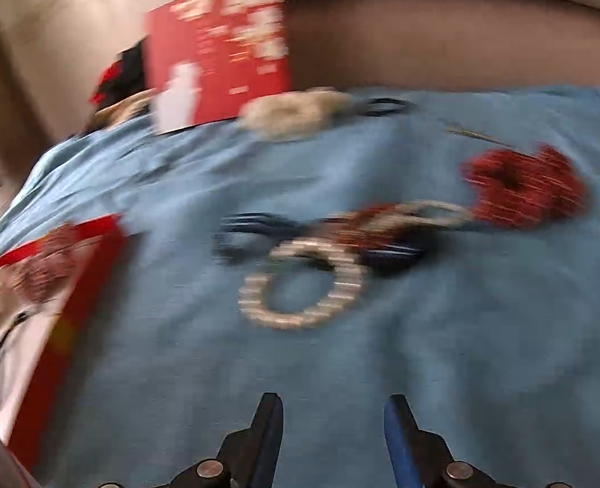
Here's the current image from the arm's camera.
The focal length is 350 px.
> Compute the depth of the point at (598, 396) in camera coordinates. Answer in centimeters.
Estimated at 12 cm.
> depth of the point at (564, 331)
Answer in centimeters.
15 cm or so.
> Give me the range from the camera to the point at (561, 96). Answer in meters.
It's about 0.39 m away.
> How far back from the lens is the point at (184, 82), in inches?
The depth is 19 in.
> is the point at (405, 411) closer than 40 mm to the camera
no
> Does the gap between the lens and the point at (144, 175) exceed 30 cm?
yes
